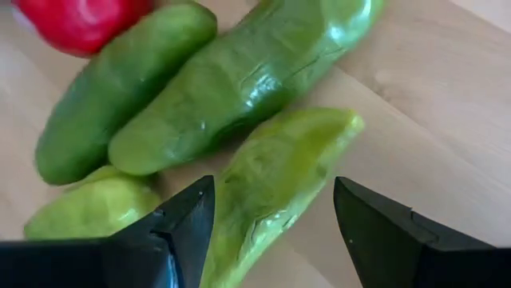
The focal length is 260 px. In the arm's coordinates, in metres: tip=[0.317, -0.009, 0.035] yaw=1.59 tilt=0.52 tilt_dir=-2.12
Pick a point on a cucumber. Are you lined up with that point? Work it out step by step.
Cucumber: at (124, 76)
Going straight down, the gripper lands at: (280, 189)
Error right in the image ≈ -0.086 m
Error up in the image ≈ 0.051 m
Image right, in the arm's axes = (cos(yaw), sin(yaw)) = (cos(1.59), sin(1.59)) = (-0.019, 1.000)
Image up, in the arm's axes = (-sin(yaw), cos(yaw)) = (-1.000, -0.019)
Move = error right × image right + error up × image up = -0.086 × (-0.019, 1.000) + 0.051 × (-1.000, -0.019) = (-0.049, -0.087) m
New position = tip + move = (0.317, -0.009) + (-0.049, -0.087) = (0.268, -0.096) m
Length of the move = √((-0.049)² + (-0.087)²) = 0.100 m
Lined up (within 0.02 m)? 0.100 ≥ 0.02, so no
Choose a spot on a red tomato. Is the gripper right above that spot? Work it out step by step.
Red tomato: at (77, 24)
Going straight down, the gripper lands at: (280, 189)
Error right in the image ≈ -0.112 m
Error up in the image ≈ 0.079 m
Image right, in the arm's axes = (cos(yaw), sin(yaw)) = (cos(1.59), sin(1.59)) = (-0.019, 1.000)
Image up, in the arm's axes = (-sin(yaw), cos(yaw)) = (-1.000, -0.019)
Move = error right × image right + error up × image up = -0.112 × (-0.019, 1.000) + 0.079 × (-1.000, -0.019) = (-0.077, -0.114) m
New position = tip + move = (0.317, -0.009) + (-0.077, -0.114) = (0.240, -0.123) m
Length of the move = √((-0.077)² + (-0.114)²) = 0.138 m
Lined up (within 0.02 m)? 0.138 ≥ 0.02, so no
